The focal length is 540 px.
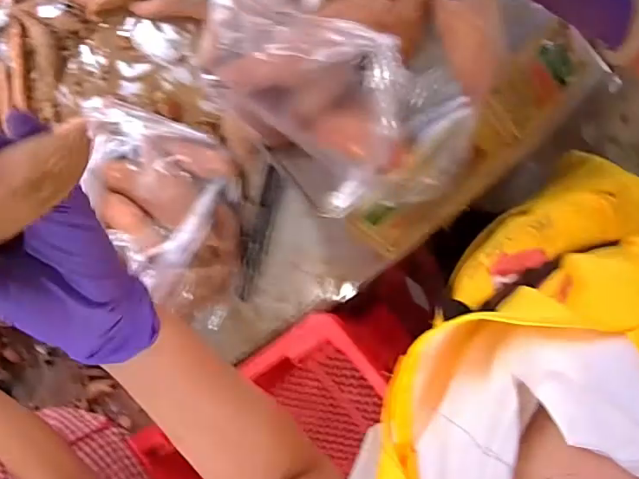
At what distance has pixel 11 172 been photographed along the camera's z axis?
0.706 feet

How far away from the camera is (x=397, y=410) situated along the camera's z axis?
0.28 meters

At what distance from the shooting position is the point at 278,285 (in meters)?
0.71

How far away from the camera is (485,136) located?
0.56 meters

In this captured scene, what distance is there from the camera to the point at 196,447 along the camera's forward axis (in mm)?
341

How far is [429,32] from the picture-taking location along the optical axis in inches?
19.01

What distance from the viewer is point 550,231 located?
0.41 metres

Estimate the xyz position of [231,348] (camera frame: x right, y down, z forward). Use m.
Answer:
(-0.122, 0.160, 0.756)

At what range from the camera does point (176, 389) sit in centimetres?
31.6

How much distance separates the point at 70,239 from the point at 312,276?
0.45m

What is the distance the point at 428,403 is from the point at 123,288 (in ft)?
0.58

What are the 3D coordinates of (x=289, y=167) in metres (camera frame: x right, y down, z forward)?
(-0.031, -0.074, 0.550)

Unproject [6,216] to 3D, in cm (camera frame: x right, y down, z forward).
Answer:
(-14.9, -0.6, 22.5)

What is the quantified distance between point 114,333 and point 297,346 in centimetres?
43.6

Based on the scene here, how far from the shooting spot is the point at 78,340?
0.27 meters
